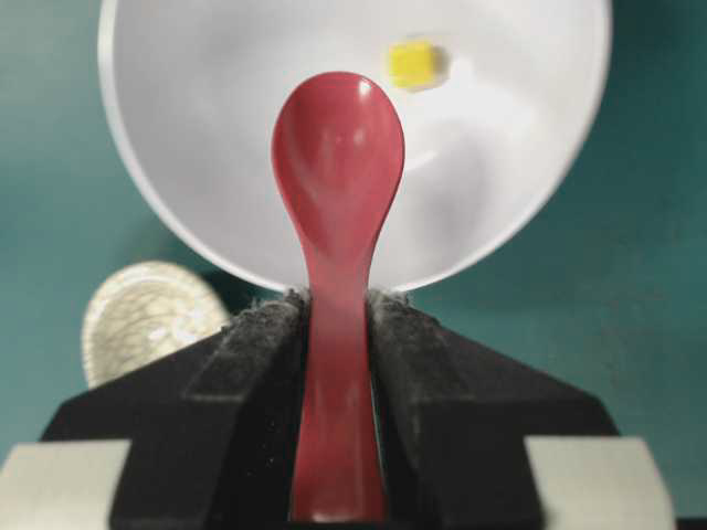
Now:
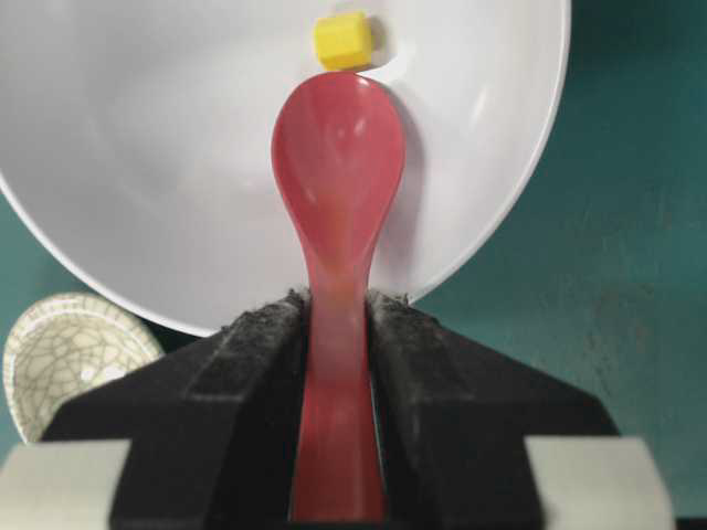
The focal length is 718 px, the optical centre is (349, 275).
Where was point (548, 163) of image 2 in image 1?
[574, 180]
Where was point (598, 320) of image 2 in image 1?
[610, 321]
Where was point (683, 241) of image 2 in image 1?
[687, 254]
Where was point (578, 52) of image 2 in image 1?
[604, 88]
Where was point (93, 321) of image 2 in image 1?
[169, 289]
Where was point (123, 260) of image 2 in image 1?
[214, 225]
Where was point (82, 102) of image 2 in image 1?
[189, 95]
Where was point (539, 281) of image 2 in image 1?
[560, 282]
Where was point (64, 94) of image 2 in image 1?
[176, 87]
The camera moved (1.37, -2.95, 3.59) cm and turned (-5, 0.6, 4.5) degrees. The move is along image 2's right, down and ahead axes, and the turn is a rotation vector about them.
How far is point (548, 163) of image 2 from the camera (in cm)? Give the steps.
Same point in image 1: (574, 180)
Lens distortion: small
Corrected for the turn = (574, 180) rotated by (5, -0.6, -4.5) degrees = (559, 98)
Shift in y = 98 - 163 = -65 px
Pixels from centre = 98 - 275 = -177 px
Depth = (focal length · move down - pixels from centre · move ahead) / shift = (718 · (-2.95) - (-177) · 3.59) / (-65) = (-2118.1 - (-635.43)) / (-65) = -1482.67 / (-65) = 22.8 cm
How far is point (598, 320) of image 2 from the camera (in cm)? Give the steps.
Same point in image 1: (610, 321)
Lens distortion: small
Corrected for the turn = (610, 321) rotated by (5, -0.6, -4.5) degrees = (602, 238)
Shift in y = 238 - 320 = -82 px
Pixels from centre = 238 - 275 = -37 px
Depth = (focal length · move down - pixels from centre · move ahead) / shift = (718 · (-2.95) - (-37) · 3.59) / (-82) = (-2118.1 - (-132.83)) / (-82) = -1985.27 / (-82) = 24.2 cm
